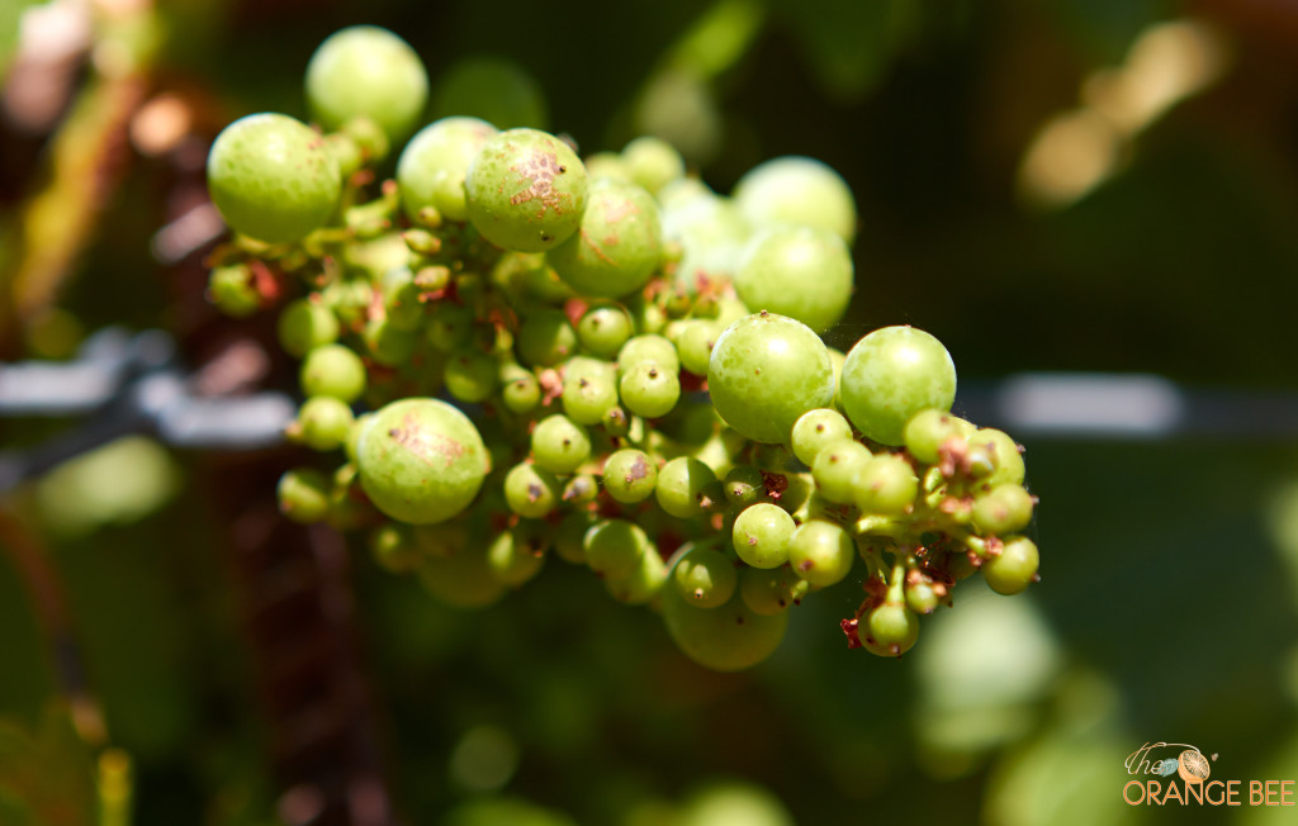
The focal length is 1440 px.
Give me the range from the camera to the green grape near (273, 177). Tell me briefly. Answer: Somewhere near 13.1 centimeters.
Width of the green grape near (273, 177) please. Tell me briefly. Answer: About 1.2 centimeters, judging by the image.
